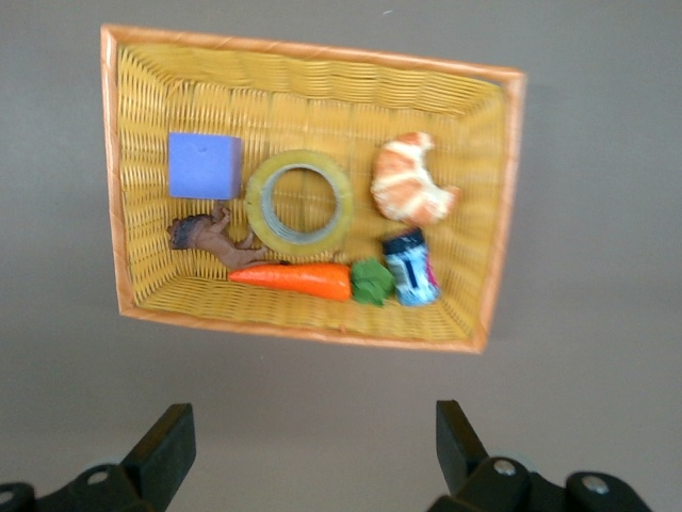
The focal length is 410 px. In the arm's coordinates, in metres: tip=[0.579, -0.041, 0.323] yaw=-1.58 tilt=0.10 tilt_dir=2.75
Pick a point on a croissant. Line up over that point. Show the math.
Croissant: pixel (406, 192)
Going straight down, the gripper lands at: (341, 251)
Error right in the image ≈ 0.068 m
Error up in the image ≈ 0.070 m
Image right, in the arm's axes = (cos(yaw), sin(yaw)) = (cos(-1.58), sin(-1.58)) = (-0.009, -1.000)
Image up, in the arm's axes = (-sin(yaw), cos(yaw)) = (1.000, -0.009)
Move = error right · image right + error up · image up = 0.068 · (-0.009, -1.000) + 0.070 · (1.000, -0.009) = (0.069, -0.069) m
New position = tip + move = (0.579, -0.041) + (0.069, -0.069) = (0.648, -0.110) m
Length of the move = √(0.069² + (-0.069)²) = 0.098 m
Lined up to begin with (within 0.02 m)? 0.098 ≥ 0.02, so no
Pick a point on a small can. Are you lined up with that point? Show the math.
Small can: pixel (406, 251)
Going straight down, the gripper lands at: (341, 251)
Error right in the image ≈ 0.069 m
Error up in the image ≈ 0.008 m
Image right, in the arm's axes = (cos(yaw), sin(yaw)) = (cos(-1.58), sin(-1.58)) = (-0.009, -1.000)
Image up, in the arm's axes = (-sin(yaw), cos(yaw)) = (1.000, -0.009)
Move = error right · image right + error up · image up = 0.069 · (-0.009, -1.000) + 0.008 · (1.000, -0.009) = (0.007, -0.069) m
New position = tip + move = (0.579, -0.041) + (0.007, -0.069) = (0.586, -0.110) m
Length of the move = √(0.007² + (-0.069)²) = 0.069 m
Lined up (within 0.02 m)? 0.069 ≥ 0.02, so no
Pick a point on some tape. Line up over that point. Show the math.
Tape: pixel (282, 239)
Going straight down, the gripper lands at: (341, 251)
Error right in the image ≈ -0.060 m
Error up in the image ≈ 0.022 m
Image right, in the arm's axes = (cos(yaw), sin(yaw)) = (cos(-1.58), sin(-1.58)) = (-0.009, -1.000)
Image up, in the arm's axes = (-sin(yaw), cos(yaw)) = (1.000, -0.009)
Move = error right · image right + error up · image up = -0.060 · (-0.009, -1.000) + 0.022 · (1.000, -0.009) = (0.023, 0.060) m
New position = tip + move = (0.579, -0.041) + (0.023, 0.060) = (0.602, 0.019) m
Length of the move = √(0.023² + 0.060²) = 0.064 m
Lined up to begin with (within 0.02 m)? 0.064 ≥ 0.02, so no
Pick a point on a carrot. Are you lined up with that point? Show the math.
Carrot: pixel (321, 280)
Going straight down, the gripper lands at: (341, 251)
Error right in the image ≈ -0.022 m
Error up in the image ≈ -0.025 m
Image right, in the arm's axes = (cos(yaw), sin(yaw)) = (cos(-1.58), sin(-1.58)) = (-0.009, -1.000)
Image up, in the arm's axes = (-sin(yaw), cos(yaw)) = (1.000, -0.009)
Move = error right · image right + error up · image up = -0.022 · (-0.009, -1.000) + (-0.025) · (1.000, -0.009) = (-0.025, 0.022) m
New position = tip + move = (0.579, -0.041) + (-0.025, 0.022) = (0.554, -0.019) m
Length of the move = √((-0.025)² + 0.022²) = 0.033 m
Lined up (within 0.02 m)? 0.033 ≥ 0.02, so no
